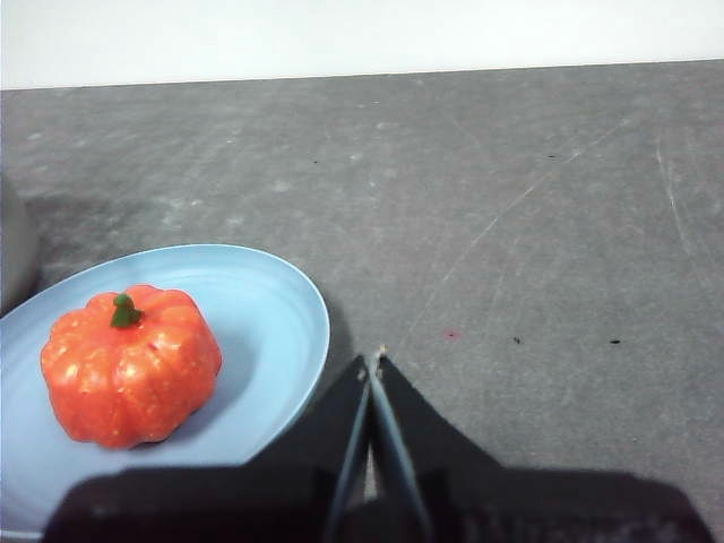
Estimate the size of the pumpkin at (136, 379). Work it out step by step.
Physical size ≈ 7.9 cm
Edges: (111, 292), (154, 441)
Size in the image = √((154 − 111)² + (441 − 292)²) = 155 px
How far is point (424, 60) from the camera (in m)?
0.716
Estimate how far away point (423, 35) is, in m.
0.696
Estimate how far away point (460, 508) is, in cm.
5.3
